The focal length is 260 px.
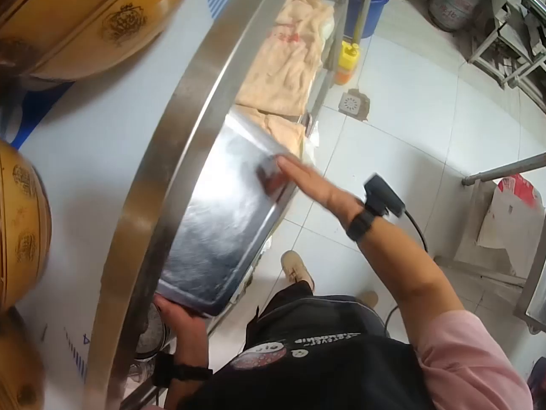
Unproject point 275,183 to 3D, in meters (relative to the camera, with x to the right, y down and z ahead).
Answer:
(0.005, -0.040, 0.487)

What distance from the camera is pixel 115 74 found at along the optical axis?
0.178 m

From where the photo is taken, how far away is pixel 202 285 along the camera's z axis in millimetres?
438

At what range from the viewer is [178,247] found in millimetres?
410

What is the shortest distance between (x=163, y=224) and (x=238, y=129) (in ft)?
0.997

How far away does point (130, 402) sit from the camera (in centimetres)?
31.6

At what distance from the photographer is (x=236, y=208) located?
452 millimetres

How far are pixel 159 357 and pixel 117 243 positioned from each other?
13.11 inches

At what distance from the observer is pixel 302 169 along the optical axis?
1.283 feet

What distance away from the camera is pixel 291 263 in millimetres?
1185

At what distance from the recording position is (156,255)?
0.650 ft

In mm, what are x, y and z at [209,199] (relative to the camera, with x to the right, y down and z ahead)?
(-106, -9, 424)

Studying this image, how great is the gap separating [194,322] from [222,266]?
11.5 centimetres

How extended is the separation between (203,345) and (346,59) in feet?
3.850

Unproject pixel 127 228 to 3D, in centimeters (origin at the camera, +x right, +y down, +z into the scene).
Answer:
(-10.9, 1.9, 17.5)

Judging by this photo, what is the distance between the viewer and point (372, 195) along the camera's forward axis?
0.357 metres

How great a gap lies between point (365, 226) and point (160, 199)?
0.272 meters
